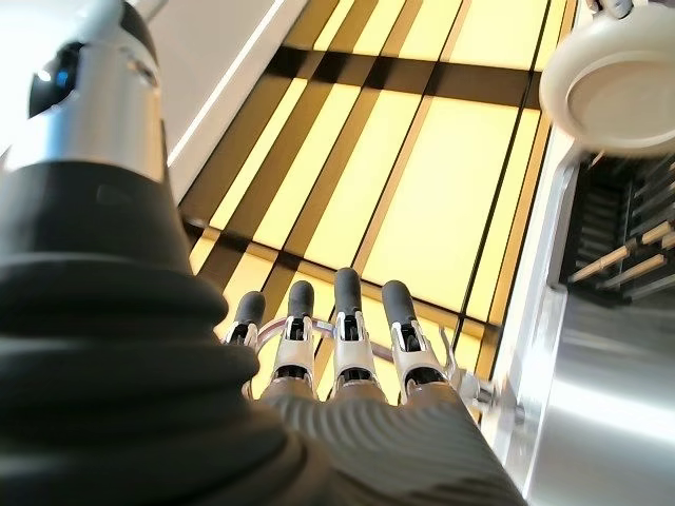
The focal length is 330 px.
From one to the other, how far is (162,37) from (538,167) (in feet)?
2.720

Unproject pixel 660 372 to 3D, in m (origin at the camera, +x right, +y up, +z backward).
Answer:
(0.384, -0.155, -0.372)

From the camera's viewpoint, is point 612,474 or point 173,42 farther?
point 173,42

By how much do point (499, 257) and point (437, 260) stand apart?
0.113 meters

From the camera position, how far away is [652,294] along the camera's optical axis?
15.92 inches

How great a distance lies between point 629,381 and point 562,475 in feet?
0.427

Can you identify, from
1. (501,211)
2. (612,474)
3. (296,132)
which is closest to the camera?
(612,474)

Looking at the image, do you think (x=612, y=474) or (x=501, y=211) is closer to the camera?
(x=612, y=474)

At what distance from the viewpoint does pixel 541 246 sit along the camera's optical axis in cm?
54.5

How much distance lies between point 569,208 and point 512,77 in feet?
1.490

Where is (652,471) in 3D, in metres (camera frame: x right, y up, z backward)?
(0.347, -0.246, -0.340)

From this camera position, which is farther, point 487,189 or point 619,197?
point 487,189

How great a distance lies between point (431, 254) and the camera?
0.671m

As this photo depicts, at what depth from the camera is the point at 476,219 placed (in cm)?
69.1

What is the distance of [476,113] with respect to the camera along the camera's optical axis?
2.706ft

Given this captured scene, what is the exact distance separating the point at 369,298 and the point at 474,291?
193 mm

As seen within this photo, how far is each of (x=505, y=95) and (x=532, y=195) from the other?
0.300m

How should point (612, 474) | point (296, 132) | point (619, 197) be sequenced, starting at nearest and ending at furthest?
point (612, 474)
point (619, 197)
point (296, 132)

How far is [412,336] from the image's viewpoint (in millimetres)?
115

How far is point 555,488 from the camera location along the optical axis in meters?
0.363

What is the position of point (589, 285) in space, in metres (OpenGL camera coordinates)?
(0.361, -0.068, -0.446)

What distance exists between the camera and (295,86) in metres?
1.040

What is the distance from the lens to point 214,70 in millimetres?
813
